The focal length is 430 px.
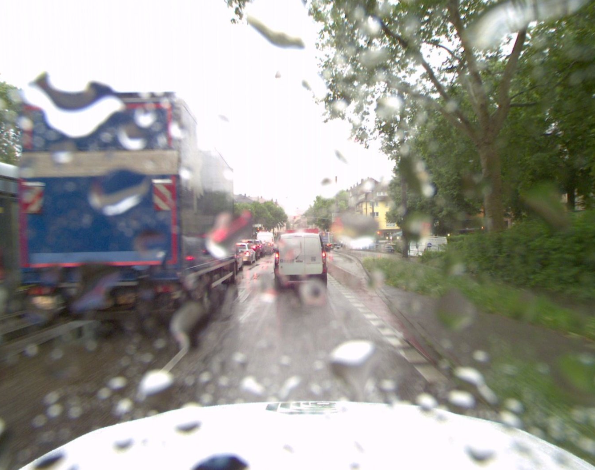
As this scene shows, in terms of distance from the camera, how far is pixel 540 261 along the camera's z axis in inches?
480

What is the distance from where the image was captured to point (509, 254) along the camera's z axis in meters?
13.4

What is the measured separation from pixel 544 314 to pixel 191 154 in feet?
20.7

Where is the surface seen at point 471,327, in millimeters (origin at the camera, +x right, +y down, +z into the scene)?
(2826, 1499, 7056)

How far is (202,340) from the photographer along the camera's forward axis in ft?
21.7

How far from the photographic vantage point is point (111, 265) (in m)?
6.67

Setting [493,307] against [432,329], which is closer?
[432,329]

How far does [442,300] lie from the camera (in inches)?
393

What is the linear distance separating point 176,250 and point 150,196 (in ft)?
2.99

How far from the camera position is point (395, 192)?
50.3 metres

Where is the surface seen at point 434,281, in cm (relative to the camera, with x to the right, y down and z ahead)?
(382, 128, 1209)

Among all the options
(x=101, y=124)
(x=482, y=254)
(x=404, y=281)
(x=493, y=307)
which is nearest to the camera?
(x=101, y=124)

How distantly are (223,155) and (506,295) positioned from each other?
607cm

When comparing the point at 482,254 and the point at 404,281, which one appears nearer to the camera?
the point at 404,281

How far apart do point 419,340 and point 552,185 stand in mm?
30458

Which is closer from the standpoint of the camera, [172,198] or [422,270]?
[172,198]

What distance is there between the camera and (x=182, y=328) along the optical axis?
6.62m

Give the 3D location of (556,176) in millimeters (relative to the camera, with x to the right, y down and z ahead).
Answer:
(17277, -3837, 28972)

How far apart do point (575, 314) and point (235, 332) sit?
554cm

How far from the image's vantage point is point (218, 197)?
22.7 ft

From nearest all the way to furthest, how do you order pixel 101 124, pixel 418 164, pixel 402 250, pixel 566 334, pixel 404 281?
pixel 566 334
pixel 101 124
pixel 404 281
pixel 402 250
pixel 418 164

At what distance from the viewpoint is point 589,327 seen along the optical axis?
611 cm

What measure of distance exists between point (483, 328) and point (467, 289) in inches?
124
